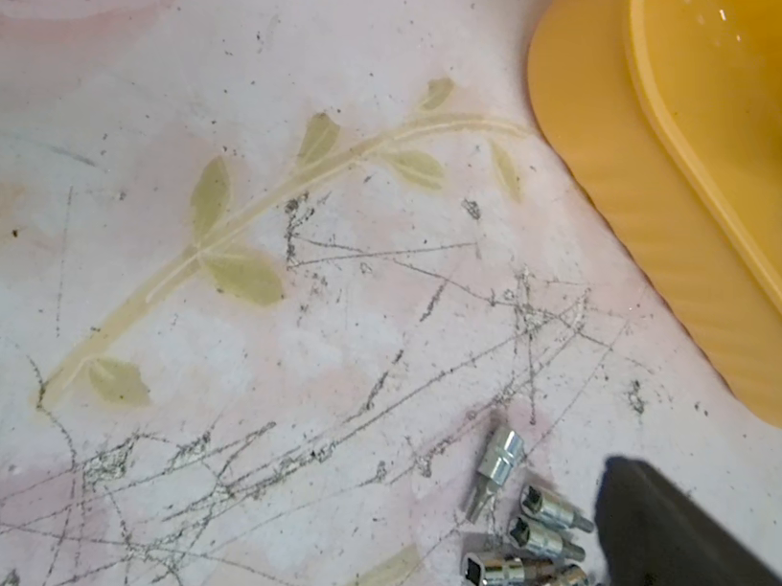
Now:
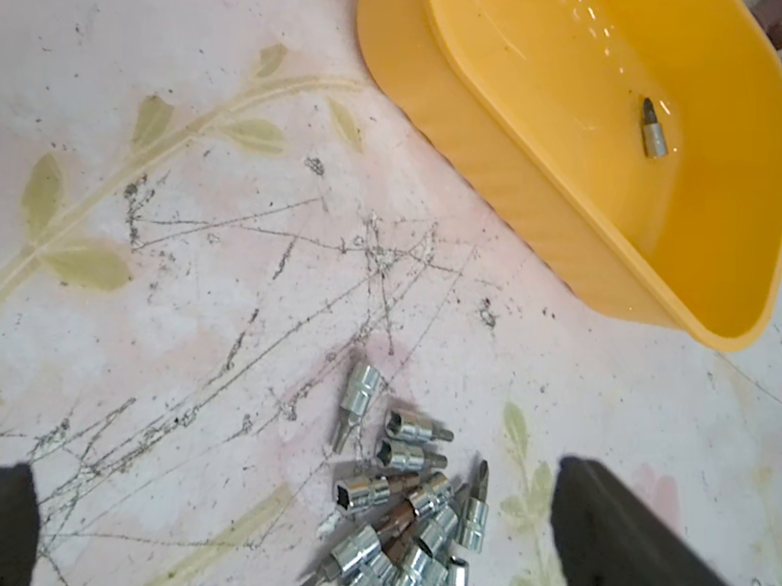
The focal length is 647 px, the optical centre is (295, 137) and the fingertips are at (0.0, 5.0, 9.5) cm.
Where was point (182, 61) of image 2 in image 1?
[352, 82]
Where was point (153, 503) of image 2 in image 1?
[282, 538]
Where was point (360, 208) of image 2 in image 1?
[513, 260]
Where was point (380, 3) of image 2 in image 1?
[559, 45]
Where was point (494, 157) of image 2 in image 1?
[668, 223]
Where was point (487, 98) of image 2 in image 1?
[685, 159]
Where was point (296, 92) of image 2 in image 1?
[459, 129]
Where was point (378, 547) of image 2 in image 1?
out of view
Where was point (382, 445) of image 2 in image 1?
[517, 522]
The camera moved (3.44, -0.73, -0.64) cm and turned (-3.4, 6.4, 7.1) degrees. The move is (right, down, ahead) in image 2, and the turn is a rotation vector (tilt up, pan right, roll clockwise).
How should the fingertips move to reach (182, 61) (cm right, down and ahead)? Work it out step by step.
Same point in image 1: (352, 82)
Lens distortion: small
Corrected for the turn = (352, 82) rotated by (3.4, -6.4, -7.1) degrees = (270, 41)
Shift in x = 270 - 182 = 88 px
Pixels from centre = 270 - 295 = -25 px
Depth = (focal length · move right - pixels from centre · move ahead) / shift = (647 · 3.44 - (-25) · (-0.64)) / 88 = (2225.68 - 16) / 88 = 2209.68 / 88 = 25.1 cm
Right of the camera = (x - centre x) · depth / focal length = (182 - 295) · 25.1 / 647 = -4.4 cm
Down from the camera = (y - centre y) · depth / focal length = (61 - 137) · 25.1 / 647 = -2.9 cm
Offset = (right, down, depth) - fingertips = (-4.4, -2.9, 25.1) - (0.0, 5.0, 9.5) = (-4.4, -7.9, 15.6) cm
Between the fingers? no
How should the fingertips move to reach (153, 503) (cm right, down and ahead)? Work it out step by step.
Same point in image 1: (282, 538)
Lens distortion: small
Corrected for the turn = (282, 538) rotated by (3.4, -6.4, -7.1) degrees = (257, 491)
Shift in x = 257 - 153 = 104 px
Pixels from centre = 257 - 295 = -38 px
Depth = (focal length · move right - pixels from centre · move ahead) / shift = (647 · 3.44 - (-38) · (-0.64)) / 104 = (2225.68 - 24.32) / 104 = 2201.36 / 104 = 21.2 cm
Right of the camera ≈ -4.6 cm
Down from the camera ≈ 11.2 cm
Offset = (right, down, depth) - fingertips = (-4.6, 11.2, 21.2) - (0.0, 5.0, 9.5) = (-4.6, 6.2, 11.7) cm
Between the fingers? no
